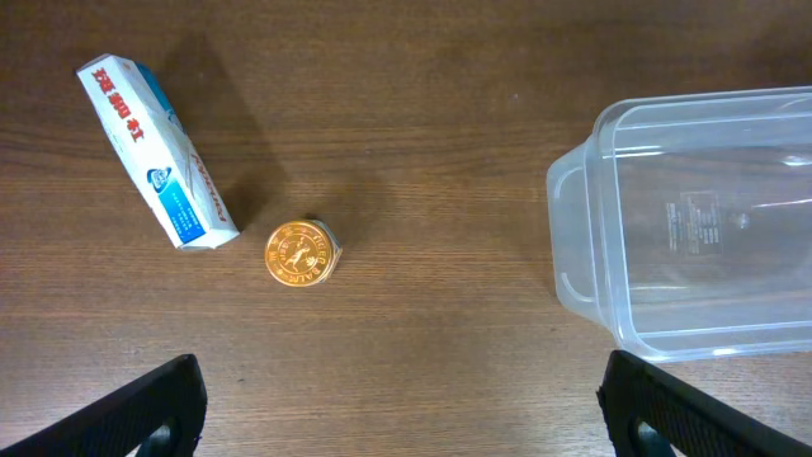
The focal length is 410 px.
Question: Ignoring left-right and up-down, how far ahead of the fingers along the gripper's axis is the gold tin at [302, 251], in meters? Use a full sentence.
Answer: The gold tin at [302, 251] lies ahead of the gripper tips, along the gripper axis, by 0.137 m.

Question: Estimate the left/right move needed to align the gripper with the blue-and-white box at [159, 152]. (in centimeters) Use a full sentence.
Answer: The left/right gap between the gripper fingers and the blue-and-white box at [159, 152] measures 14.6 cm left.

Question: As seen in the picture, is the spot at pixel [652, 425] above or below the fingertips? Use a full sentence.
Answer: In the picture, the spot at pixel [652, 425] is below the fingertips.

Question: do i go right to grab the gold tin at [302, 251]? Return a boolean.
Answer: false

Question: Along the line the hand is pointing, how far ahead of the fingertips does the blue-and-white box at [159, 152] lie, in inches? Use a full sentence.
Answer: The forward distance from the fingertips along the gripper's axis to the blue-and-white box at [159, 152] is 6.5 in.

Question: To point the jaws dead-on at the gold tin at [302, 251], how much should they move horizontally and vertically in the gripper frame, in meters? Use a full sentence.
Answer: To line the gripper up with the gold tin at [302, 251] in its own frame, it should move 0.060 m left and 0.044 m down.

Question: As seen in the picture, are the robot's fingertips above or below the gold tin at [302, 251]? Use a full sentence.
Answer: The robot's fingertips appear below the gold tin at [302, 251] in the picture.

